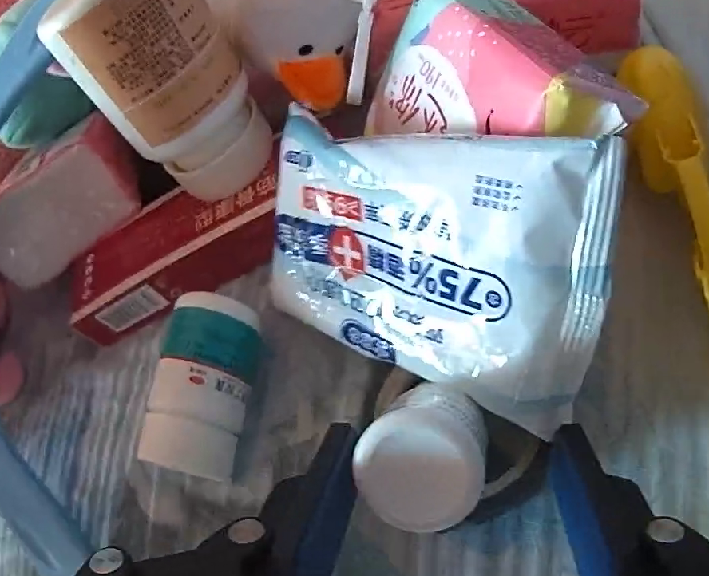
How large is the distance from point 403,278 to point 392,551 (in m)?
0.078

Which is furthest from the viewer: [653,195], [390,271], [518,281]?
[653,195]

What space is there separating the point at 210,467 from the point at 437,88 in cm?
13.0

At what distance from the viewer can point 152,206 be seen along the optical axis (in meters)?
0.203

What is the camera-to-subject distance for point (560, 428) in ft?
0.346

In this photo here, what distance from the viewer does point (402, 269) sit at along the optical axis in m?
0.120

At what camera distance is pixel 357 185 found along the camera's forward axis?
0.411 feet

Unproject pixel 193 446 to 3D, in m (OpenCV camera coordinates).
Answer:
(-0.051, 0.047, 0.140)

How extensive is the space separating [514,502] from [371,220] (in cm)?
8.4

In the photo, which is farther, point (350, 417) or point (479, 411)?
point (350, 417)

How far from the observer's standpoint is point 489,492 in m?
0.115

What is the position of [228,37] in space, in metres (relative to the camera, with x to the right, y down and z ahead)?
(-0.048, -0.086, 0.154)

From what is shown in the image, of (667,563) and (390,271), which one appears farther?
(390,271)

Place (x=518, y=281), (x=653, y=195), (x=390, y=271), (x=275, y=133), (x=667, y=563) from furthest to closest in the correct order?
(x=275, y=133) → (x=653, y=195) → (x=390, y=271) → (x=518, y=281) → (x=667, y=563)

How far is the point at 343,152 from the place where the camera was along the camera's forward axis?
128 millimetres

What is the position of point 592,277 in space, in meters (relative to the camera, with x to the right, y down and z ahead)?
(0.050, -0.003, 0.095)

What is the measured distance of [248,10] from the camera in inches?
5.99

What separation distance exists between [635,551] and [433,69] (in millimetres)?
127

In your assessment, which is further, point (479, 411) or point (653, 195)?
point (653, 195)

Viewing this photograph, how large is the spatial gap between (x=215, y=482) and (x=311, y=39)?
15.3 cm

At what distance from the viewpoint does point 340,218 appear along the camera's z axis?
13.2cm

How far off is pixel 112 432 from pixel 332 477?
13.5 centimetres

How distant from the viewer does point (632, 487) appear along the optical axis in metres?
0.079
